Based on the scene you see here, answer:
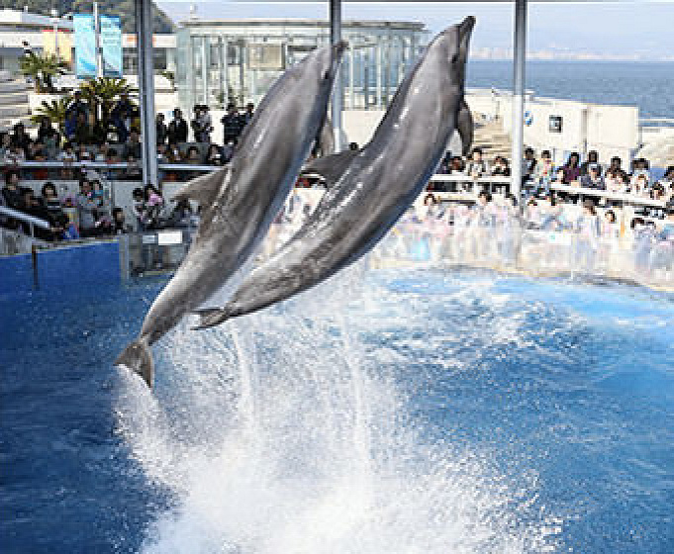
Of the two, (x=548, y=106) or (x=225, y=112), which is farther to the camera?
(x=548, y=106)

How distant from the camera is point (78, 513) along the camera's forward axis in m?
6.38

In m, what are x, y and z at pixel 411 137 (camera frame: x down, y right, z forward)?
(-0.63, 0.34, 4.19)

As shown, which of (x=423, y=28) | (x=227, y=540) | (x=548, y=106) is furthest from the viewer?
(x=548, y=106)

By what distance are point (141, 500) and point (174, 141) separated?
30.3 ft

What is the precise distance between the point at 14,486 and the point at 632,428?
4.95 meters

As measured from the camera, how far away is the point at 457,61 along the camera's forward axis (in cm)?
419

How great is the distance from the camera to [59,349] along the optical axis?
9539 millimetres

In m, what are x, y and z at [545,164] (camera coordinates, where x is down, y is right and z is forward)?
(-1.70, 3.16, 14.02)

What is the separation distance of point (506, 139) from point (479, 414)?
1690cm

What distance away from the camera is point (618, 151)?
2041 centimetres

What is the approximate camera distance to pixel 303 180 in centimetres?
1406

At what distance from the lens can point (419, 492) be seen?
6531 mm

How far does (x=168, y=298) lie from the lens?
4.38m

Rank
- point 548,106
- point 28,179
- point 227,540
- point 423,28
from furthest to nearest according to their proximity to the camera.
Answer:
point 548,106
point 423,28
point 28,179
point 227,540

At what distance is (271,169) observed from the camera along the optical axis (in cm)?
429

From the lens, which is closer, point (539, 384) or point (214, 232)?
point (214, 232)

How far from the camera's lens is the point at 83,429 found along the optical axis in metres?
7.75

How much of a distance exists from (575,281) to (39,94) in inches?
734

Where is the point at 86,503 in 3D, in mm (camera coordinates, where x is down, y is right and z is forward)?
(1593, -1764, 6520)

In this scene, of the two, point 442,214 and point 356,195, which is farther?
point 442,214

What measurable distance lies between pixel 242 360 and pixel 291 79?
5.35 metres

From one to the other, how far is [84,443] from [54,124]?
17.3 m
